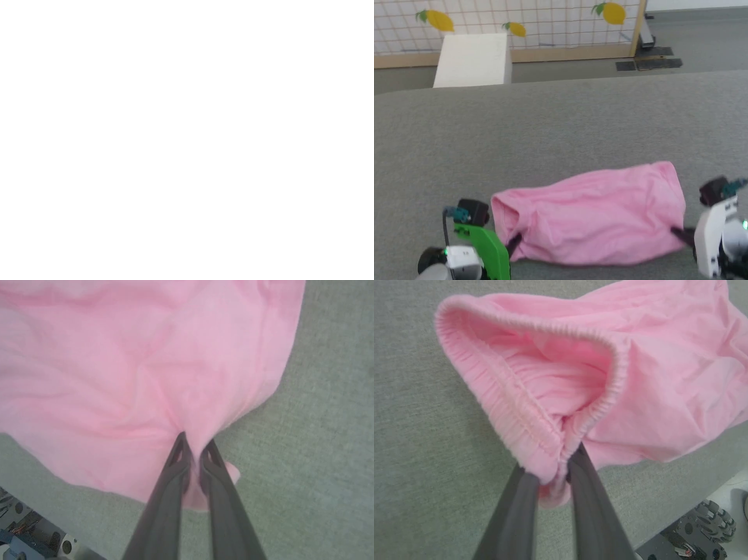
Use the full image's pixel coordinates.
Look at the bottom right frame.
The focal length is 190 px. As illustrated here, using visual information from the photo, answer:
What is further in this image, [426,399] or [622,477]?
[622,477]

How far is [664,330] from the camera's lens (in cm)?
19.2

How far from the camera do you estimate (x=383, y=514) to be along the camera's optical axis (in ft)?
0.325

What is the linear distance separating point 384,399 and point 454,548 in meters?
0.100

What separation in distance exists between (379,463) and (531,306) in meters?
0.147

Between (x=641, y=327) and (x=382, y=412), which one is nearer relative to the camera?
(x=382, y=412)

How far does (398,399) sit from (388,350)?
1.28 inches

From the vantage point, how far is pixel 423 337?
0.386ft

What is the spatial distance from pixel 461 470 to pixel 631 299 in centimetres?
20.6

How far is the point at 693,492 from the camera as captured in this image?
203 millimetres

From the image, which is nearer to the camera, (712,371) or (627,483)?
(627,483)

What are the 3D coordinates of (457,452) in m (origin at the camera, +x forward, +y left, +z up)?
(0.117, 0.065, -0.021)

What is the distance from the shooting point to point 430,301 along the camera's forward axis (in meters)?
0.123

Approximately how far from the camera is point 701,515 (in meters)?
0.429

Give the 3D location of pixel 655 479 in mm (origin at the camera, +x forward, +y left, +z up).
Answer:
(182, -86, -54)

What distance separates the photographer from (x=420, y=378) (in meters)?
0.113

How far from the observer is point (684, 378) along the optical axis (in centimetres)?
18.4
